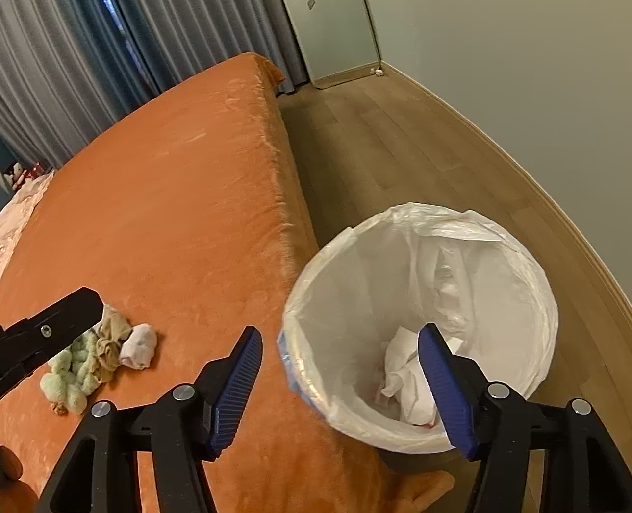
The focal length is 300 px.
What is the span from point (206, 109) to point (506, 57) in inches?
38.73

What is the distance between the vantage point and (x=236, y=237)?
1.425 feet

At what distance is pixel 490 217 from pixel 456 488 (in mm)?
833

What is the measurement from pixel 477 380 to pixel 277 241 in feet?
1.195

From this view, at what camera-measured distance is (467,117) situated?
1.116 m

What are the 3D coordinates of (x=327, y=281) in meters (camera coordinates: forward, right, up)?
(0.331, 0.012, -0.028)

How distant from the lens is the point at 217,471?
0.807 feet

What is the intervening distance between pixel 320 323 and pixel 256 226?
0.189 m

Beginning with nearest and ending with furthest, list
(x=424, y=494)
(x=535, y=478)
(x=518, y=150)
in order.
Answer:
(x=424, y=494) → (x=535, y=478) → (x=518, y=150)

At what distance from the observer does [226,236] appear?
44.2 centimetres

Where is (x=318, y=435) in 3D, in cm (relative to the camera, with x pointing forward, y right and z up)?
(25.8, -0.1, -17.4)

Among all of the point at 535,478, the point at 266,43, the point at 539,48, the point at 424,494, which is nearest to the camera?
the point at 424,494

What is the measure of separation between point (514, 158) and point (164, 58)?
2005mm

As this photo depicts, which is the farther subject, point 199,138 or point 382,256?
point 199,138

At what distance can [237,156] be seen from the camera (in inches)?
22.65

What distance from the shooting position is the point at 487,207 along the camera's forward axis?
3.018 feet

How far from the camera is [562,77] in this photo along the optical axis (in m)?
0.510

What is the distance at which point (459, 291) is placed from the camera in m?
0.363

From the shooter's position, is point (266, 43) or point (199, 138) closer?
point (199, 138)

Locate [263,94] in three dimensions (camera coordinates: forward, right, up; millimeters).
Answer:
(834, -171, 498)

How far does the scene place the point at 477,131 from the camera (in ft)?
3.503

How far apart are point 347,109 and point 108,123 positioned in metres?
1.683

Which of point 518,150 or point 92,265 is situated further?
point 518,150
